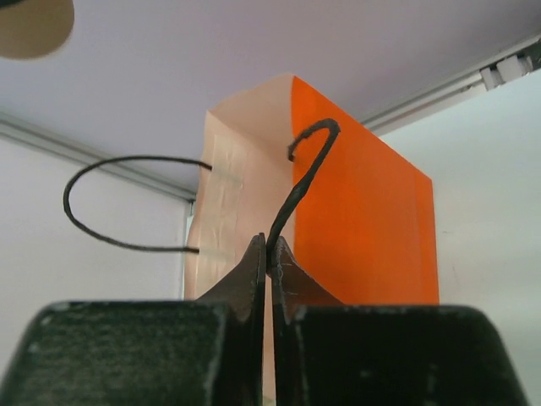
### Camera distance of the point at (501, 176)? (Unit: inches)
Estimated at 14.5 in.

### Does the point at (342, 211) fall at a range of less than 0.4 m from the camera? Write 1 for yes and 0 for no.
1

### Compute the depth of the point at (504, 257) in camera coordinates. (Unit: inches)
Its depth is about 13.6 in.

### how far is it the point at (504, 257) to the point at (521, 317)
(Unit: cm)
Approximately 6.0 cm.

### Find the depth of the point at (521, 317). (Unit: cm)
Depth: 32.3 cm.

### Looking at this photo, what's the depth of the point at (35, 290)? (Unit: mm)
534 mm, roughly.

